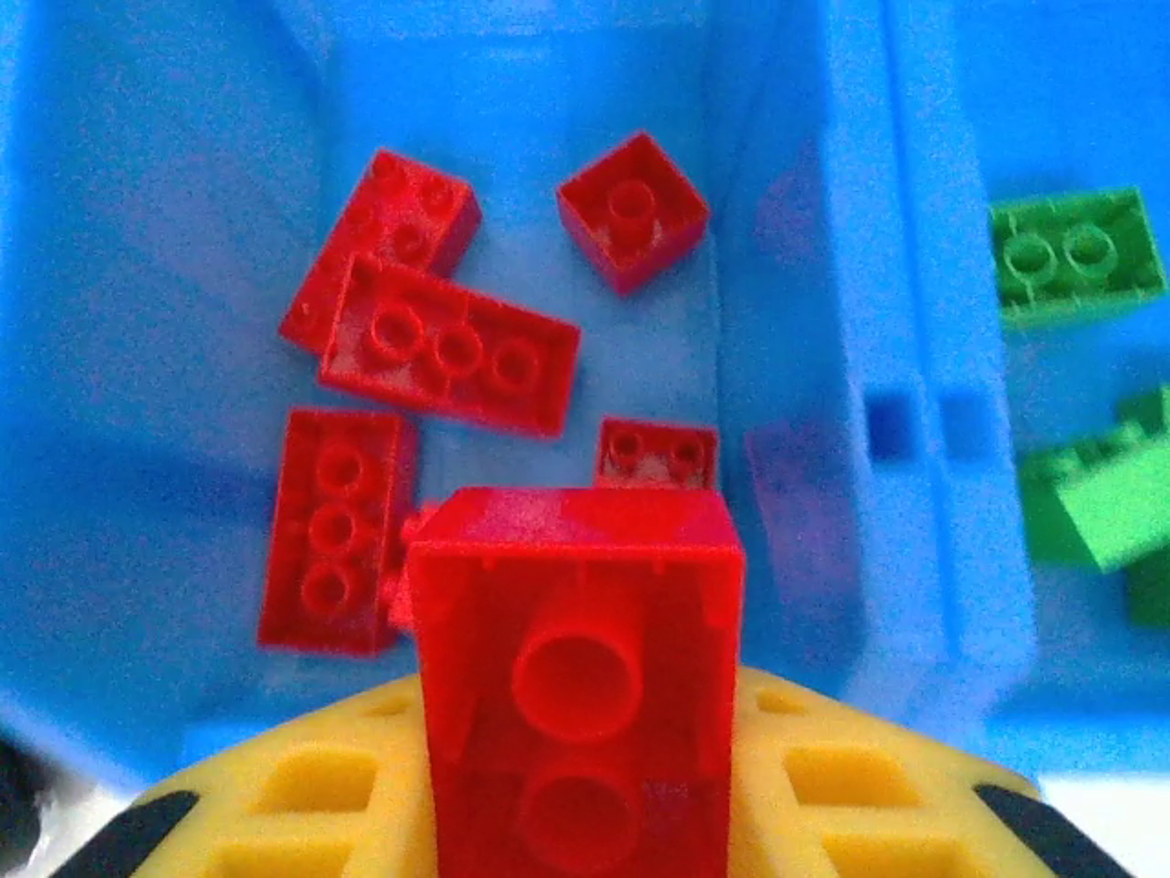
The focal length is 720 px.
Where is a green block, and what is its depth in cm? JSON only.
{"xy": [1079, 260], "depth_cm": 19.6}
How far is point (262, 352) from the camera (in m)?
0.192
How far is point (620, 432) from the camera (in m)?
0.193
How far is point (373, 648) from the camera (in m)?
0.183
